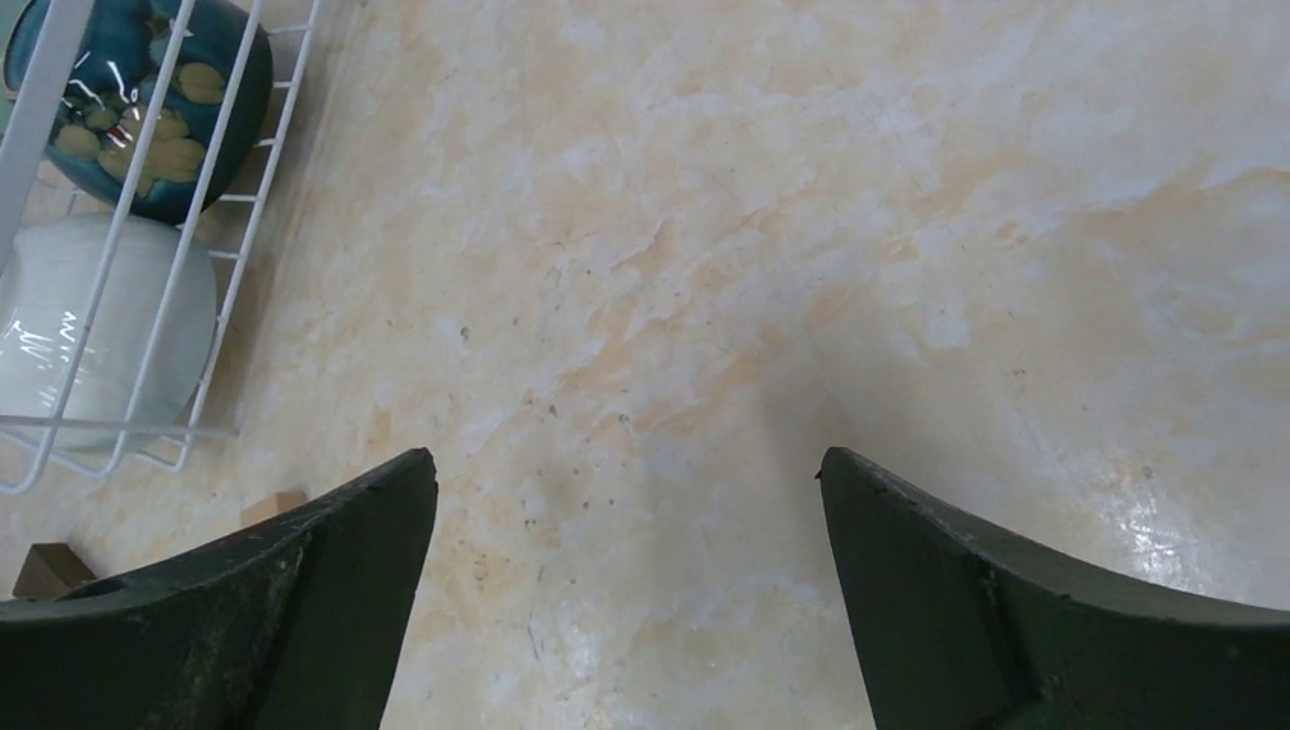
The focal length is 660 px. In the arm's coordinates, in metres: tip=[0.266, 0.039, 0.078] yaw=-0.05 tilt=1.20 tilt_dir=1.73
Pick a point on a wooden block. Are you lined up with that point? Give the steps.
Wooden block: pixel (50, 574)
Going straight down, the gripper lands at: (730, 487)
Gap right in the picture ~ -0.374 m
Gap up in the picture ~ -0.031 m
Picture right, in the arm's axes = (cos(yaw), sin(yaw)) = (cos(-0.05), sin(-0.05)) = (0.999, -0.050)
Picture up, in the arm's axes = (-sin(yaw), cos(yaw)) = (0.050, 0.999)
Move = gap right * picture right + gap up * picture up = -0.374 * (0.999, -0.050) + (-0.031) * (0.050, 0.999) = (-0.375, -0.012) m
Target = tip + move = (0.266, 0.039) + (-0.375, -0.012) = (-0.109, 0.027) m
Length of the move = sqrt((-0.375)**2 + (-0.012)**2) = 0.375 m
Lined up (within 0.02 m)? 0.375 >= 0.02, so no
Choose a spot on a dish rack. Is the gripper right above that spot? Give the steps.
Dish rack: pixel (64, 46)
Going straight down, the gripper lands at: (730, 487)
Gap right in the picture ~ -0.196 m
Gap up in the picture ~ 0.149 m
Picture right, in the arm's axes = (cos(yaw), sin(yaw)) = (cos(-0.05), sin(-0.05)) = (0.999, -0.050)
Picture up, in the arm's axes = (-sin(yaw), cos(yaw)) = (0.050, 0.999)
Move = gap right * picture right + gap up * picture up = -0.196 * (0.999, -0.050) + 0.149 * (0.050, 0.999) = (-0.188, 0.159) m
Target = tip + move = (0.266, 0.039) + (-0.188, 0.159) = (0.078, 0.198) m
Length of the move = sqrt((-0.188)**2 + 0.159**2) = 0.246 m
Lined up (within 0.02 m)? 0.246 >= 0.02, so no
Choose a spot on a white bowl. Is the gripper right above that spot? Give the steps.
White bowl: pixel (50, 266)
Going straight down, the gripper lands at: (730, 487)
Gap right in the picture ~ -0.259 m
Gap up in the picture ~ 0.092 m
Picture right, in the arm's axes = (cos(yaw), sin(yaw)) = (cos(-0.05), sin(-0.05)) = (0.999, -0.050)
Picture up, in the arm's axes = (-sin(yaw), cos(yaw)) = (0.050, 0.999)
Move = gap right * picture right + gap up * picture up = -0.259 * (0.999, -0.050) + 0.092 * (0.050, 0.999) = (-0.254, 0.105) m
Target = tip + move = (0.266, 0.039) + (-0.254, 0.105) = (0.012, 0.144) m
Length of the move = sqrt((-0.254)**2 + 0.105**2) = 0.275 m
Lined up (within 0.02 m)? 0.275 >= 0.02, so no
